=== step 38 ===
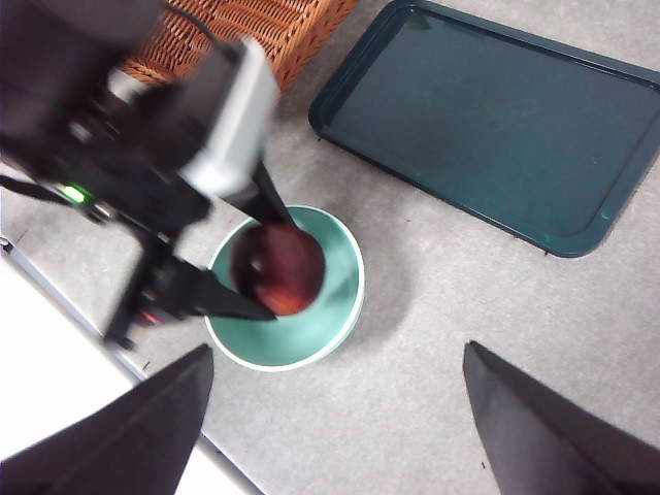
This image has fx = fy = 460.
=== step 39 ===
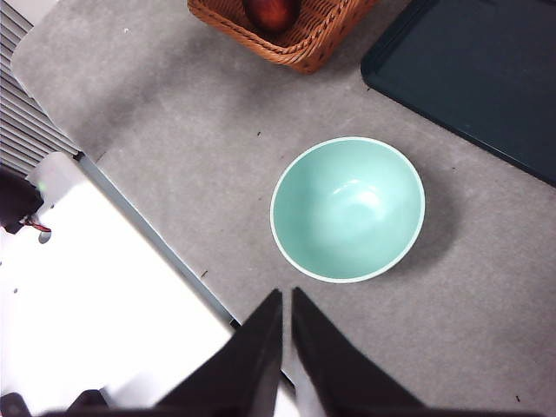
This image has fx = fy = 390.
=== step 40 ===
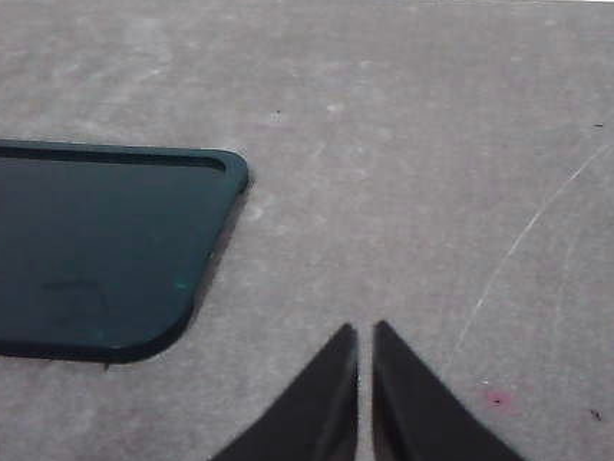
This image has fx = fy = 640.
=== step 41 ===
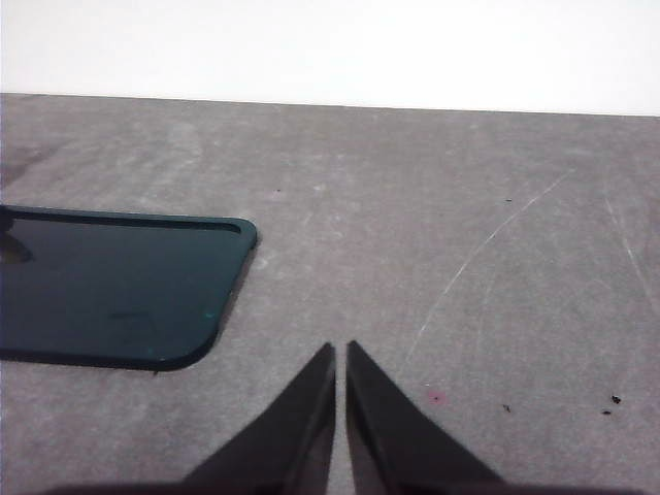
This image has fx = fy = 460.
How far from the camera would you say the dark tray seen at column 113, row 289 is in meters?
approximately 0.32 m
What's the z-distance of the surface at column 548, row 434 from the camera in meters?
approximately 0.24 m
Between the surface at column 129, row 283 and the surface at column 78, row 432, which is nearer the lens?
the surface at column 78, row 432
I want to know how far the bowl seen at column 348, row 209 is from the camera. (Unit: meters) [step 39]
approximately 0.36 m
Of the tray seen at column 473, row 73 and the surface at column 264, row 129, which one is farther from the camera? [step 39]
the surface at column 264, row 129
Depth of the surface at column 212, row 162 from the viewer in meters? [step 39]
approximately 0.43 m
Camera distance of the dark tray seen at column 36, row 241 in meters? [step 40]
approximately 0.34 m
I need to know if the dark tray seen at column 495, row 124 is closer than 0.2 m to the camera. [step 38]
no
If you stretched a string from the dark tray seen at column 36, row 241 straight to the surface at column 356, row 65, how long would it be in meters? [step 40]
approximately 0.29 m
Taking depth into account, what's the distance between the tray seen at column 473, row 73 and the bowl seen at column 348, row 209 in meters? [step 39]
approximately 0.17 m
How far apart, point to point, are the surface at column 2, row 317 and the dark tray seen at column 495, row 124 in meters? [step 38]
approximately 0.49 m
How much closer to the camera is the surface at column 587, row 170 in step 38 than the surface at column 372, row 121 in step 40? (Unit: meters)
0.10 m
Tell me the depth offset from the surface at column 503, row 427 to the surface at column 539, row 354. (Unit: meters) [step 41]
approximately 0.04 m
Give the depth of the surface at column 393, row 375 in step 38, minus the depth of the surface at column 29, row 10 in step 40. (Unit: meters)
-0.31 m
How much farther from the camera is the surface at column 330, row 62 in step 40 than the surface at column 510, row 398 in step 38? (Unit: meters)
0.44 m
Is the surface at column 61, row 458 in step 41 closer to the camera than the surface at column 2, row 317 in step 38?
yes
